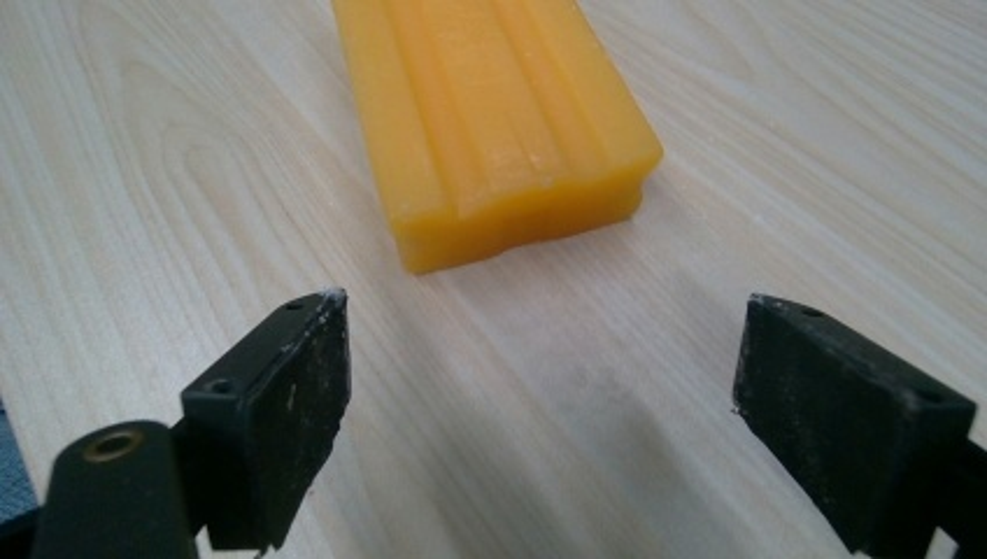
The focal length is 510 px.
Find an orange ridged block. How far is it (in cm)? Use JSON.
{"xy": [490, 110], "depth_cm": 13.1}
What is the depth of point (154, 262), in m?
0.146
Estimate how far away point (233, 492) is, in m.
0.064
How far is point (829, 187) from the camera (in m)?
0.155
